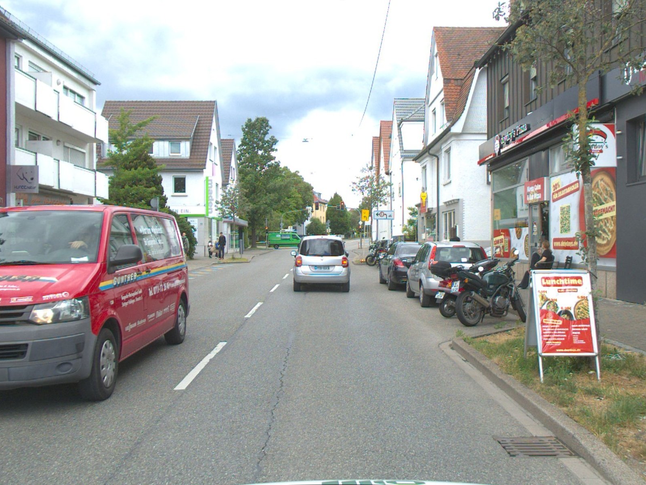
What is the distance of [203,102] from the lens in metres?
56.9

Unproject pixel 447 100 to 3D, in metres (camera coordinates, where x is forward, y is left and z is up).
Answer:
(32.81, -6.32, 6.83)

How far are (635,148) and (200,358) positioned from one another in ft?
33.7

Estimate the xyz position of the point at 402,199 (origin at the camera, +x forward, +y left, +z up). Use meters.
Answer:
(51.73, -6.31, 3.23)

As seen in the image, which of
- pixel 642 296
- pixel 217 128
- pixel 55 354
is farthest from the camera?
pixel 217 128

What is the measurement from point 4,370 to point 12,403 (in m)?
0.44

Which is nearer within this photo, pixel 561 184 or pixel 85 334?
pixel 85 334

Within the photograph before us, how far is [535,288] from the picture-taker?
705cm

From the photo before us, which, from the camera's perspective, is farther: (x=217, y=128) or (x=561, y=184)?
(x=217, y=128)

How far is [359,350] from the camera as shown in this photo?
9.00 m

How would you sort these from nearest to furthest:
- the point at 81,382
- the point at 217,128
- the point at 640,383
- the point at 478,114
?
the point at 640,383, the point at 81,382, the point at 478,114, the point at 217,128

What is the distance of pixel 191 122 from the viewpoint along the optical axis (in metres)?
55.1

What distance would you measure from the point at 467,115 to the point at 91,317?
2652cm

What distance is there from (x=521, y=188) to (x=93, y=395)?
67.7ft

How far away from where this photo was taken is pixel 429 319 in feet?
41.1

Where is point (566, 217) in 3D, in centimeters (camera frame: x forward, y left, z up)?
(1741, -656, 64)

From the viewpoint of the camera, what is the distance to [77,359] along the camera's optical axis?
20.5 ft

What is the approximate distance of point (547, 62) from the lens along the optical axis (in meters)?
7.52

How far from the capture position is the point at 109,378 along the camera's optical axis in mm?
6734

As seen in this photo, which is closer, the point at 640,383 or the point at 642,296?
the point at 640,383

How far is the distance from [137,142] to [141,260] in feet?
136

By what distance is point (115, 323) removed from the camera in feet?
21.5

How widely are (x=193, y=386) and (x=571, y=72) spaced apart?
546 centimetres
